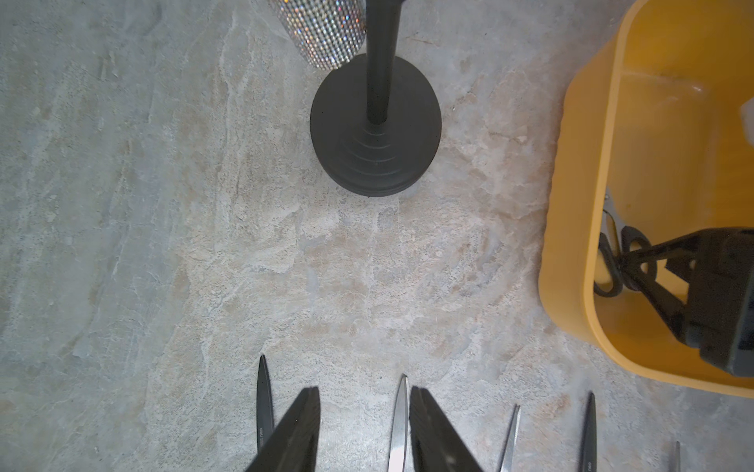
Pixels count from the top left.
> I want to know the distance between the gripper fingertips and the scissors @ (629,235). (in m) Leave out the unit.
0.253
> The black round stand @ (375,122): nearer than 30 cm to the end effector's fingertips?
Yes.
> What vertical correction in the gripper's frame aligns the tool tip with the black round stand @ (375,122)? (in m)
up 0.073
